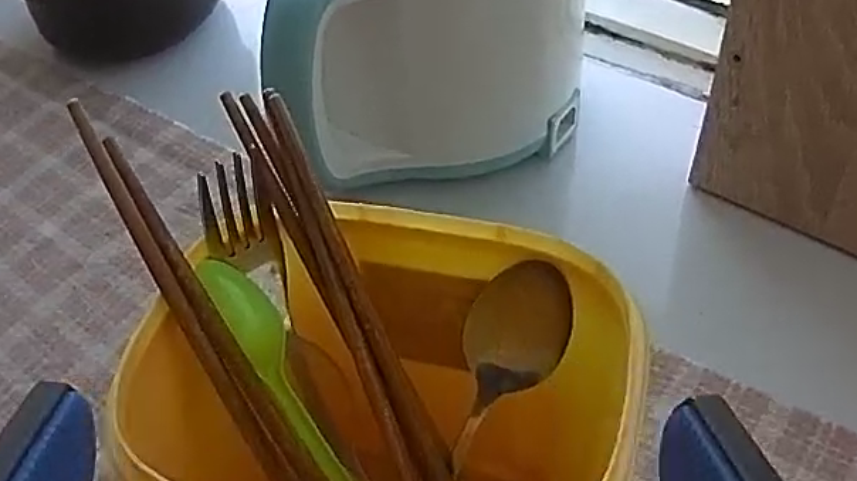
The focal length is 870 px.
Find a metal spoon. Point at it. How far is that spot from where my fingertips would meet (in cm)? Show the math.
Where the fingertips would meet: pixel (376, 398), depth ≈ 12.9 cm
Metal spoon: pixel (522, 314), depth ≈ 27.6 cm
Forward = object depth - fingertip depth = 27.6 - 12.9 = 14.7 cm
Right of the fingertips ≈ 4.8 cm
Down from the fingertips ≈ 1.4 cm
Distance = sqrt(forward^2 + right^2 + down^2) = sqrt(14.7^2 + 4.8^2 + 1.4^2) = 15.5 cm
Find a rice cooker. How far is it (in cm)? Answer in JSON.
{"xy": [420, 39], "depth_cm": 42.2}
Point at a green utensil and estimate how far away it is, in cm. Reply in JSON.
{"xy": [256, 321], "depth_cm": 27.0}
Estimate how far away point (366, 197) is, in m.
0.49
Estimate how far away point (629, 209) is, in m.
0.47
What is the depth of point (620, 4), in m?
0.58
